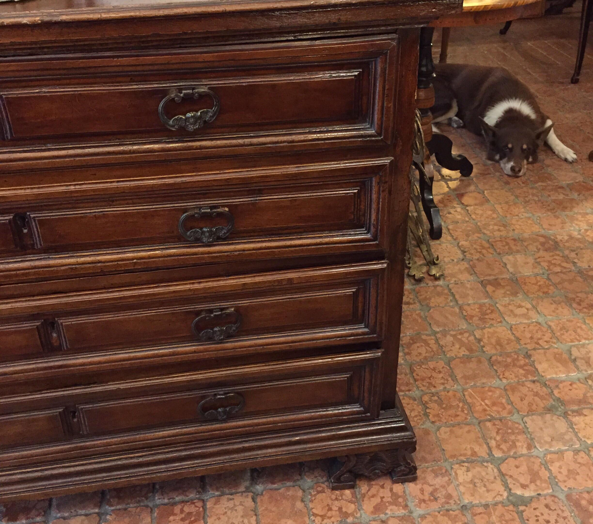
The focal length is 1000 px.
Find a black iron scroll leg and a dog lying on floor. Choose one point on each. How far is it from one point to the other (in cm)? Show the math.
Black iron scroll leg: at (447, 156), depth ≈ 345.2 cm
Dog lying on floor: at (496, 114), depth ≈ 384.1 cm
Offset in the image plane ≈ 32.0 cm
Depth offset = 384.1 − 345.2 = 38.9 cm
Straight-line distance = √(offset in the image plane² + depth offset²) = √(32.0² + 38.9²) = 50.4 cm
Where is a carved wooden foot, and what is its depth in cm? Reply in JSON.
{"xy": [373, 467], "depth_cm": 253.0}
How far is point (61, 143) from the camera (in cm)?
212.9
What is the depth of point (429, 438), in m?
2.629
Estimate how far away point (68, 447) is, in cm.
240.4
